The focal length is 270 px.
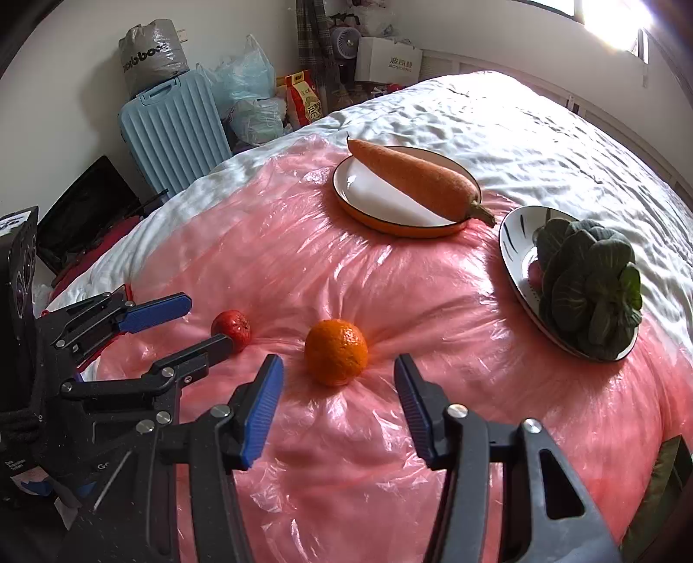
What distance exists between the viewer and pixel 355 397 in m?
0.168

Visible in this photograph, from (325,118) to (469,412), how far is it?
1.895 feet

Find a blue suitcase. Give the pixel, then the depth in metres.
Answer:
(173, 129), 0.889 metres

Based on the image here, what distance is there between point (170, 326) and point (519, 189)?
1.383 ft

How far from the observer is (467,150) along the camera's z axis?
0.328 metres

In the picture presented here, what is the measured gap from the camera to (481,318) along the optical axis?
18.1 centimetres

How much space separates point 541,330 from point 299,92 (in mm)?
1599

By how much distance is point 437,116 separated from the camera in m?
0.408

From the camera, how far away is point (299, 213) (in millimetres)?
266

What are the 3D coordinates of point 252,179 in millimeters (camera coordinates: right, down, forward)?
(-112, -144, 311)

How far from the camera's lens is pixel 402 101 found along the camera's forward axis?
497 mm

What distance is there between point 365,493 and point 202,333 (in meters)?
0.173

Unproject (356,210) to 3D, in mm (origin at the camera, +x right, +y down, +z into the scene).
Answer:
(17, -78, 251)

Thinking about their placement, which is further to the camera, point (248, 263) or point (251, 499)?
point (248, 263)

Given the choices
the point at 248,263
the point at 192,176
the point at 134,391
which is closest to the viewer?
the point at 134,391

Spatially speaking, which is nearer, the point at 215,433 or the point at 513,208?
the point at 215,433

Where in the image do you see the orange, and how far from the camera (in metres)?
(335, 352), 0.162 metres

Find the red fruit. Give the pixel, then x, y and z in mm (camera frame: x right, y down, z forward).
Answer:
(232, 325), at (-78, 26, 186)

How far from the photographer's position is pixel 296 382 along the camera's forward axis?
17.7cm

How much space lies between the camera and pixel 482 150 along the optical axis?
325mm
